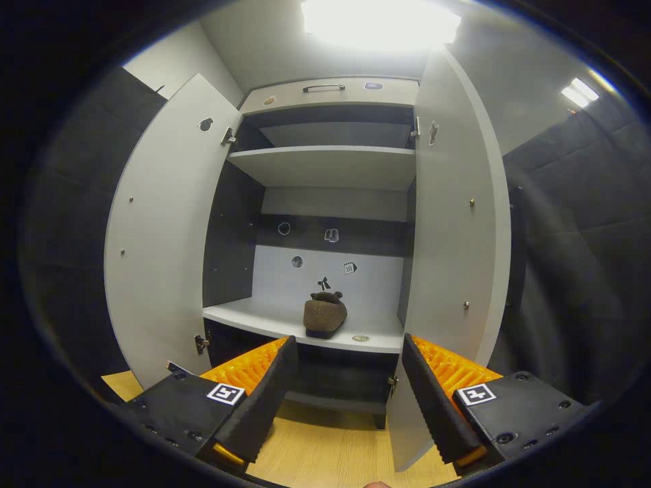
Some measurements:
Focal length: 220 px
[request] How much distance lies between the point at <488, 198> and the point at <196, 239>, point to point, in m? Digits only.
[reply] 0.509
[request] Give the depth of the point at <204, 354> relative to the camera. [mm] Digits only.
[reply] 409
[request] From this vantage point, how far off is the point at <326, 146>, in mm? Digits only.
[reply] 445
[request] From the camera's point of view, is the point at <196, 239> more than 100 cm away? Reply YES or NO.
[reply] NO
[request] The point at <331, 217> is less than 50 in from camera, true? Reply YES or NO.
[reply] YES
